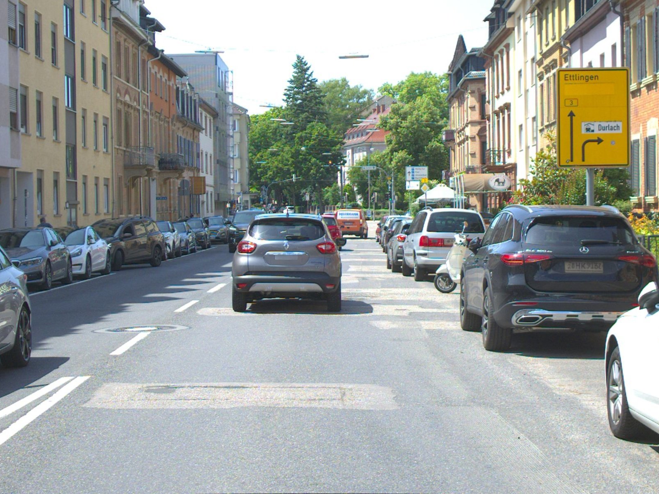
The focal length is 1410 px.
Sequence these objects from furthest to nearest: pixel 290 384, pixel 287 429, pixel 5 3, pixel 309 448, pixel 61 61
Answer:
pixel 61 61 > pixel 5 3 > pixel 290 384 > pixel 287 429 > pixel 309 448

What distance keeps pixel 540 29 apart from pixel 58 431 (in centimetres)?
5832

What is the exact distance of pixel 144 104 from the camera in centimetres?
7163

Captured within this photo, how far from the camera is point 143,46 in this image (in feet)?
235

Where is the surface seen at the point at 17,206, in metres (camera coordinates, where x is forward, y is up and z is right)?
(45.36, 1.29, -10.07)

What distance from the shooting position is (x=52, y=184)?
5047 centimetres

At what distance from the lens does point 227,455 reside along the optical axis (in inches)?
366

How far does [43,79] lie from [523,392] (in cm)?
3832

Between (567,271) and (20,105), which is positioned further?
(20,105)

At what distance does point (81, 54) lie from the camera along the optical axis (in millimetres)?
55872

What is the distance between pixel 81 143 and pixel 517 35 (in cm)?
2948

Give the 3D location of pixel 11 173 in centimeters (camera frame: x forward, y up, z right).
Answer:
(4368, 225, -988)

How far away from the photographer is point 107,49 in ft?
204

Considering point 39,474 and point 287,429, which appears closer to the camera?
point 39,474

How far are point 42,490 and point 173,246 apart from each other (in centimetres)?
3884

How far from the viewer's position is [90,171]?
57182 mm

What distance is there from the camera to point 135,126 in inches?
2717

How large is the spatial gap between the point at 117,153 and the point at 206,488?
5653 centimetres

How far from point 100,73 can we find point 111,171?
470cm

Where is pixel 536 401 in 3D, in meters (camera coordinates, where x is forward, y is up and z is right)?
(11.86, -1.29, 1.74)

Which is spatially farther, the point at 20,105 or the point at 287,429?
the point at 20,105

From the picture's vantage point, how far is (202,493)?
313 inches

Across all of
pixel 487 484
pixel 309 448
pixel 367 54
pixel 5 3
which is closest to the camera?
pixel 487 484
